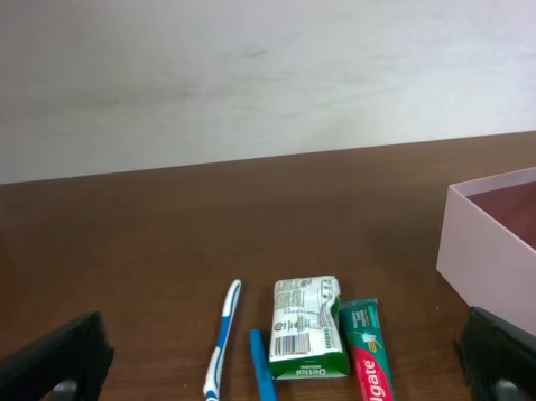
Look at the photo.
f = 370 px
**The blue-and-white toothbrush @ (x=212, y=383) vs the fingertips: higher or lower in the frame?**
lower

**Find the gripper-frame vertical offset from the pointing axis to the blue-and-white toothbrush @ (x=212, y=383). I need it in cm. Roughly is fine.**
down: 16

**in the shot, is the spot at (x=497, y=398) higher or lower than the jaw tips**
lower

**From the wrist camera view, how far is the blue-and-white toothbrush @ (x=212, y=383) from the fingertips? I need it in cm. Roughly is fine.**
19

